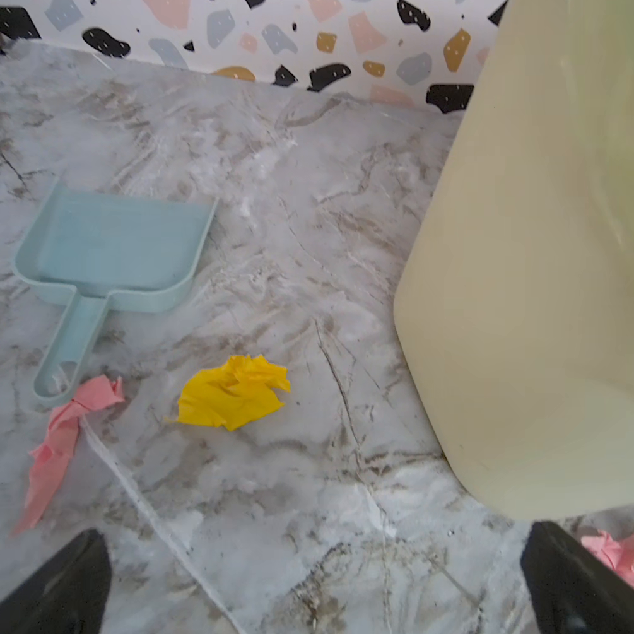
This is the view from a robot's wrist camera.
Operator: If you number the objects in this photo along a horizontal line so that the yellow scrap @ (x=232, y=398) gets a larger number than the long pink scrap @ (x=58, y=444), do you start counting from the left or right? Return JSON.
Robot: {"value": "left"}
Operator: If the hand sits mid-frame, which side of it, right or left, has less room to spare because of the pale blue plastic dustpan @ (x=110, y=248)? Return JSON.
Robot: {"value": "left"}
Operator: If a vertical line swept across the image from left to right, which would it hit last: the long pink scrap @ (x=58, y=444) or the yellow scrap @ (x=232, y=398)? Return JSON.
Robot: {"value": "the yellow scrap"}
